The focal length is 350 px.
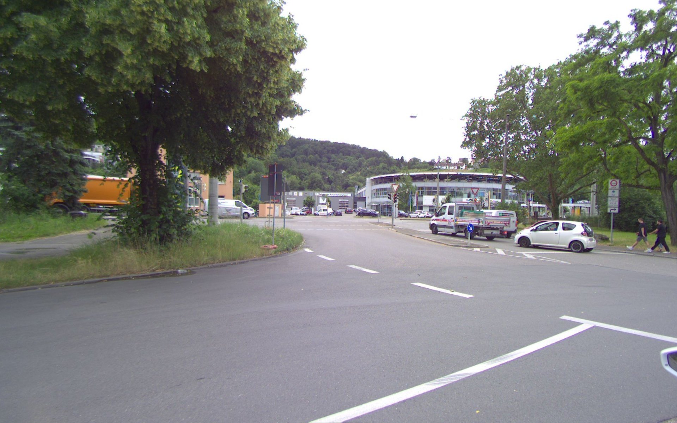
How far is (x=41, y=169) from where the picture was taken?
20.1 metres

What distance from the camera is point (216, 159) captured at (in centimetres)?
1370

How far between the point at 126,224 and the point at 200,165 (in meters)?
4.87

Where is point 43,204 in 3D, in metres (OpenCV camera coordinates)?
(-17.77, -0.52, 20.77)

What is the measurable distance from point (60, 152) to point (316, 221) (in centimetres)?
1820

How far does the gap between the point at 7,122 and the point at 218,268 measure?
20.5m

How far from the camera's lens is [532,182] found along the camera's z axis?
40430 mm

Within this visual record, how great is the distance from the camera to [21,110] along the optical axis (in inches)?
416

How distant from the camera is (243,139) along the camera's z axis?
42.4 feet

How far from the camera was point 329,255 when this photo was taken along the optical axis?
1196cm

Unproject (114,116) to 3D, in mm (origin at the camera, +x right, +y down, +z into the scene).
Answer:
(-7407, -3056, 11321)

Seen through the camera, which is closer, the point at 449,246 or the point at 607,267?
the point at 607,267

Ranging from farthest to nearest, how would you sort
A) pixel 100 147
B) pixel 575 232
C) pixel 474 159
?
pixel 474 159
pixel 575 232
pixel 100 147

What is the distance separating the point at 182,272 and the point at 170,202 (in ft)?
9.00

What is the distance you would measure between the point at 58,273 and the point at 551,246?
62.7 ft

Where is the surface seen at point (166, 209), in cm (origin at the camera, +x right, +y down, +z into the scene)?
(-535, -14, 1068)

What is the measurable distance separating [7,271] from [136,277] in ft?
8.61

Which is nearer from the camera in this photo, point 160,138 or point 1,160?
point 160,138

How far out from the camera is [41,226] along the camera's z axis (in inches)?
675

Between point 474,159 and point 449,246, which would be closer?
point 449,246

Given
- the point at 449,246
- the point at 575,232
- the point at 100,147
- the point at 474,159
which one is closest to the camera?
the point at 100,147

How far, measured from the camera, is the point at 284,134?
548 inches

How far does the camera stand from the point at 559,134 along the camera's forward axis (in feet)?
74.2
